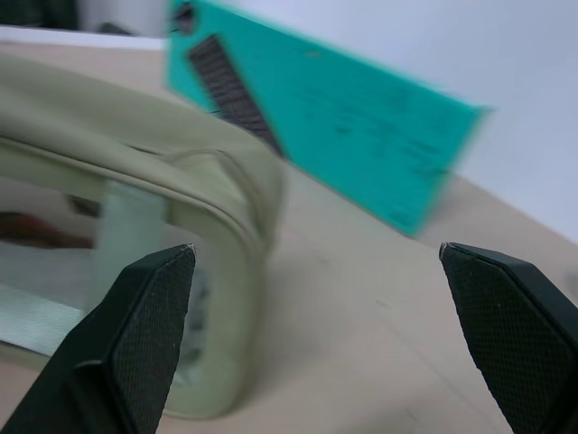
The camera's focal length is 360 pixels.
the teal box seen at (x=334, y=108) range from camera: 42.9 centimetres
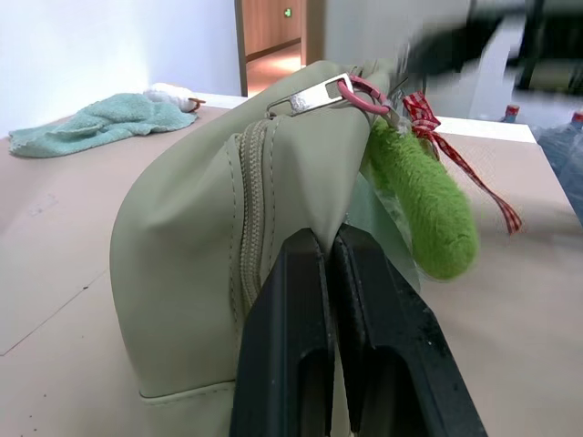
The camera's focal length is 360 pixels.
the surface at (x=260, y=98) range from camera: 12.9 centimetres
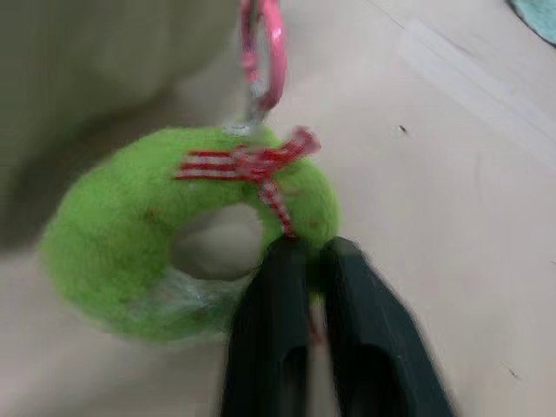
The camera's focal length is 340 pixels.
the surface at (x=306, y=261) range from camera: 8.9 centimetres
